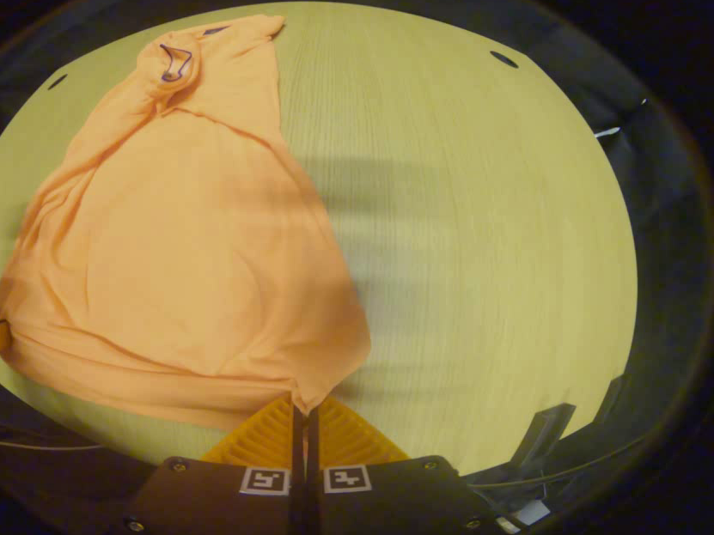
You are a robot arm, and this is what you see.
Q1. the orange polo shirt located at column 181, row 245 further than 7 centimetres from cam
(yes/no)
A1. yes

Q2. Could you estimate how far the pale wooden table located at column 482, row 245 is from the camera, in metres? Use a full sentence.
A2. The pale wooden table located at column 482, row 245 is at a depth of 0.174 metres.

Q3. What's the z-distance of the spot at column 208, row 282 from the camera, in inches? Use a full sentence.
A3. Relative to the camera, the spot at column 208, row 282 sits at a depth of 5.4 inches.

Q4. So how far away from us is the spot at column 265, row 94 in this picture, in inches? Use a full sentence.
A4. The distance from the camera to the spot at column 265, row 94 is 6.7 inches.

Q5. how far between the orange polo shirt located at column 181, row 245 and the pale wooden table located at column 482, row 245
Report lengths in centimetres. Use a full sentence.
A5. Going straight from the orange polo shirt located at column 181, row 245 to the pale wooden table located at column 482, row 245 covers 19.2 centimetres.

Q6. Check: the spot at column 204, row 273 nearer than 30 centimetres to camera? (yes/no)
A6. yes

